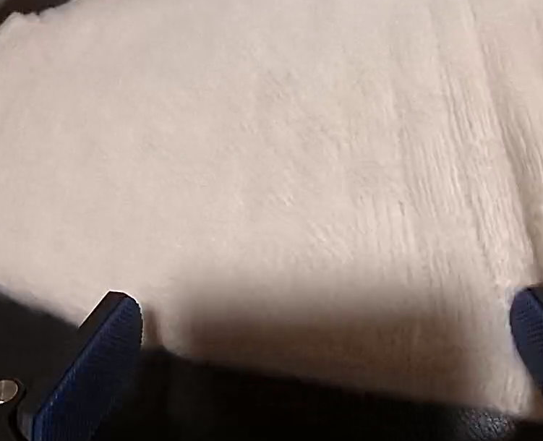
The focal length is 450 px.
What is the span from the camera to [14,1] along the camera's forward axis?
0.572 m

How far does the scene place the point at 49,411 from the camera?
0.229ft

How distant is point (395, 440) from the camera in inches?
4.64

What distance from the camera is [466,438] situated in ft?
0.360

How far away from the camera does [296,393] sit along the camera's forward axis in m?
0.136

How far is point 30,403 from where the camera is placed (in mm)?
69

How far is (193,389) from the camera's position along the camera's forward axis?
0.151 meters

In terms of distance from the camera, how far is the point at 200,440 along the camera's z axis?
0.464ft

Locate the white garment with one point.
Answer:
[302, 134]
